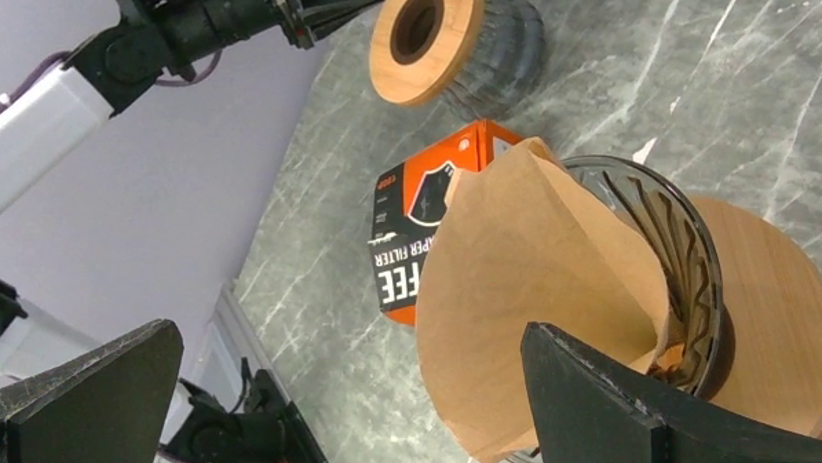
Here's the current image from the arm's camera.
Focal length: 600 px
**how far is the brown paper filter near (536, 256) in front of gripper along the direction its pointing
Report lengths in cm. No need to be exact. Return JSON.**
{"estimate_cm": 7}

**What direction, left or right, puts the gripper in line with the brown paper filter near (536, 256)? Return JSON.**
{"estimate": "right"}

